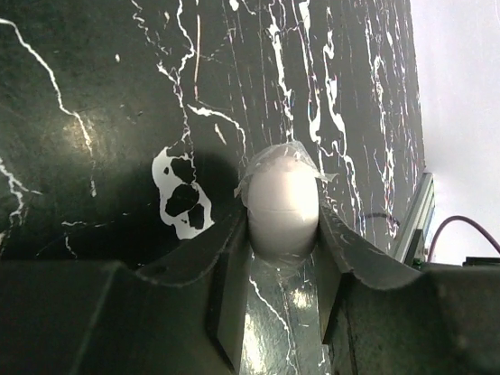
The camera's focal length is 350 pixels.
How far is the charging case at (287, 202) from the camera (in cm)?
11.5
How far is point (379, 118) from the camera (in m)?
0.387
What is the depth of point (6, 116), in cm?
8.7
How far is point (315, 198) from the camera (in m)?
0.119
